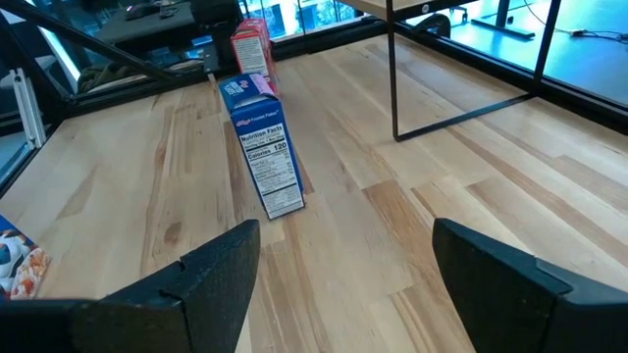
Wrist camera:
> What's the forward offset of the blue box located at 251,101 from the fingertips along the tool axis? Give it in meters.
Approximately 0.157 m
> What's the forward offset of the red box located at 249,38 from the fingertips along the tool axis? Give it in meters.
Approximately 0.376 m
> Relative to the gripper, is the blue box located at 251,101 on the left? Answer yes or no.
Yes
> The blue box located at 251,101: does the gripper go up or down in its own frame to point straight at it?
Up
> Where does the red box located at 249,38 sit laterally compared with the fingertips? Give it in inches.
4.3 in left
